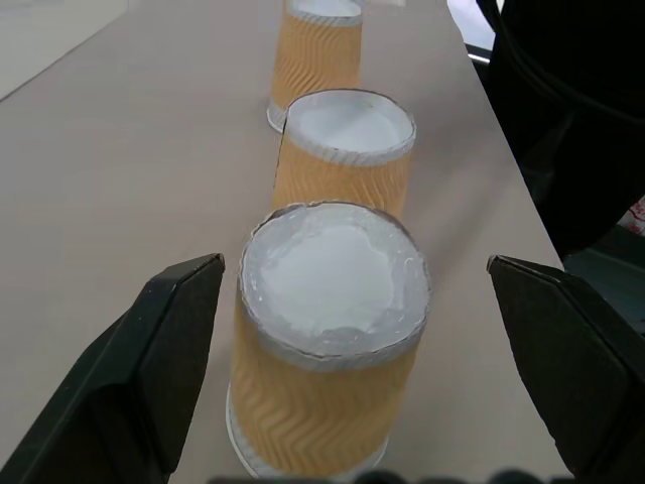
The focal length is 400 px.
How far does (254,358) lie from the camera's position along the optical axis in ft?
0.285

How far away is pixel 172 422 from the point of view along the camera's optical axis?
2.77 inches

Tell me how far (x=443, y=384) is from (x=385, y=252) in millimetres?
96

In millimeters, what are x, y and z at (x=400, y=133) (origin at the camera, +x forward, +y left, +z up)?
(145, -29, 40)

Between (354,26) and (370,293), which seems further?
(354,26)

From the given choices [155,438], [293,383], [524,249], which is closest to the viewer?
[155,438]

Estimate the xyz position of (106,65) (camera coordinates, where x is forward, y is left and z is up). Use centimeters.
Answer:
(33.5, 18.4, 15.3)

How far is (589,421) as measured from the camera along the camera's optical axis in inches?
2.57

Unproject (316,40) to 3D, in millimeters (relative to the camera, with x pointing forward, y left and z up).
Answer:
(241, 3, 124)

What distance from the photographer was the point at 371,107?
0.511 feet

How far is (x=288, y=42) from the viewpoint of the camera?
24.8 cm

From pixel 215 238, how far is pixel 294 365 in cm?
14.3

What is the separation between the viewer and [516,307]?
9.2 centimetres

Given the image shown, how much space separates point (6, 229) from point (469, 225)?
0.255m

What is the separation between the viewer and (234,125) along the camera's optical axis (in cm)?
29.2

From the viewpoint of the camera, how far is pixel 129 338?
0.208ft

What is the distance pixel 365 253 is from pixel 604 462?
0.058 metres

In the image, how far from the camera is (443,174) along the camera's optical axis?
0.280 meters

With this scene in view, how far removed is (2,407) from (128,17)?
40.7 cm

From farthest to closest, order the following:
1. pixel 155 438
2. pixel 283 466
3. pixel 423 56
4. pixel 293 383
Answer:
1. pixel 423 56
2. pixel 283 466
3. pixel 293 383
4. pixel 155 438

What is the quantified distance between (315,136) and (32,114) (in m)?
0.244

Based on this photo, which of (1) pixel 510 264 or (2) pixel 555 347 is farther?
(1) pixel 510 264

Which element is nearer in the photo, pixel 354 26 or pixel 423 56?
pixel 354 26
